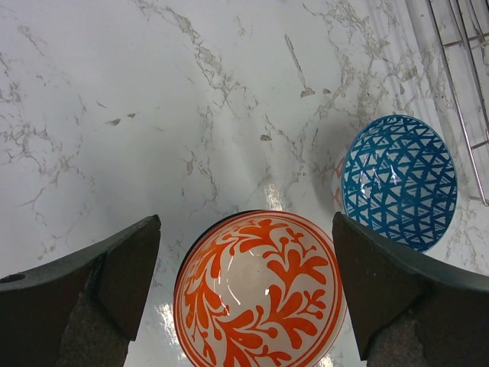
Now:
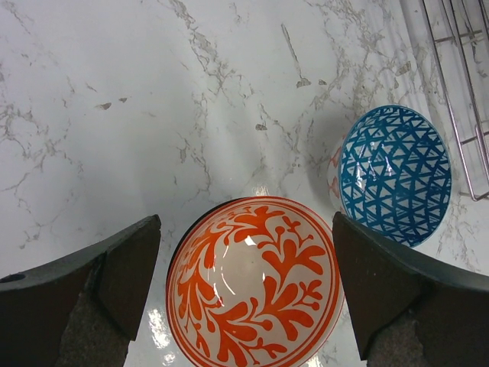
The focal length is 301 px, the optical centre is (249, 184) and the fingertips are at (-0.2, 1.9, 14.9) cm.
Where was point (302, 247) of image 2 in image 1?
[305, 257]
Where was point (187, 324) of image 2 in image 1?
[194, 333]
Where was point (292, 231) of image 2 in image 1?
[295, 241]
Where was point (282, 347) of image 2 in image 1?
[286, 355]
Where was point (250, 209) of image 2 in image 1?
[254, 221]
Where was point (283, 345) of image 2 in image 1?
[287, 353]
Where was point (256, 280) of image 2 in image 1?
[261, 288]
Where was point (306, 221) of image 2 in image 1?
[308, 233]
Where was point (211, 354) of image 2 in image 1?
[217, 362]
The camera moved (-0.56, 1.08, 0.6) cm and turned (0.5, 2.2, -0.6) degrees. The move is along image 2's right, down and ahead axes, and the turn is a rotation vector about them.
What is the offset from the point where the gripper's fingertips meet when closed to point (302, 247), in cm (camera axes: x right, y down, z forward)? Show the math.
Same point in image 1: (305, 257)
Lens distortion: small
Without the rotation = (305, 257) rotated by (-0.5, -2.2, 0.6) degrees = (292, 260)
Parallax in y = 260 - 247 = 13 px
Pixels from centre = 260 - 184 = 76 px
Depth = (focal length * move down - pixels from centre * move ahead) / parallax = (301 * 1.08 - 76 * 0.6) / 13 = (325.08 - 45.6) / 13 = 279.48 / 13 = 21.5 cm
Right of the camera = (x - centre x) * depth / focal length = (302 - 249) * 21.5 / 301 = 3.8 cm
Down from the camera = (y - centre y) * depth / focal length = (247 - 184) * 21.5 / 301 = 4.5 cm
From the fingertips = (right, down, depth) - fingertips = (3.8, 4.5, 21.5) - (-0.2, 1.9, 14.9) = (4.0, 2.6, 6.6) cm
Between the fingers? no
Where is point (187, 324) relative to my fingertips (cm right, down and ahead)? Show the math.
Same point in image 1: (194, 333)
Lens distortion: small
Without the rotation = (194, 333) rotated by (-0.5, -2.2, 0.6) degrees = (180, 337)
Parallax in y = 337 - 324 = 13 px
Pixels from centre = 337 - 184 = 153 px
Depth = (focal length * move down - pixels from centre * move ahead) / parallax = (301 * 1.08 - 153 * 0.6) / 13 = (325.08 - 91.8) / 13 = 233.28 / 13 = 17.9 cm
Right of the camera = (x - centre x) * depth / focal length = (187 - 249) * 17.9 / 301 = -3.7 cm
Down from the camera = (y - centre y) * depth / focal length = (324 - 184) * 17.9 / 301 = 8.3 cm
From the fingertips = (right, down, depth) - fingertips = (-3.7, 8.3, 17.9) - (-0.2, 1.9, 14.9) = (-3.5, 6.4, 3.0) cm
Between the fingers? no
